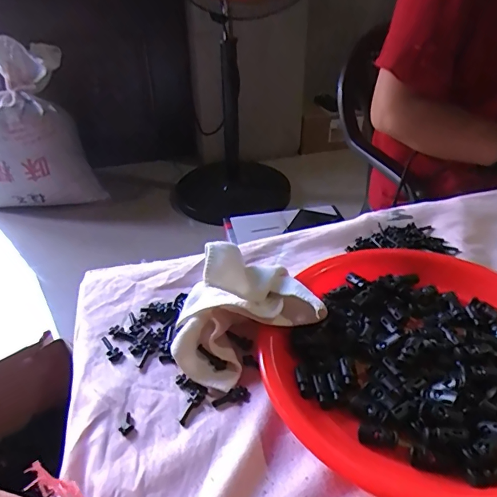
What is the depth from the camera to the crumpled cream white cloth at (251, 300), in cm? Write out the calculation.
Edge pixels: (277, 265), (220, 391)
Actual size across the line of sight ≈ 11.9 cm
Apparent size = √((277 - 220)² + (391 - 265)²) = 138 px
Focal length ≈ 440 px
Distance = focal length · actual size / apparent size = 440 · 11.9 / 138 = 37.9 cm
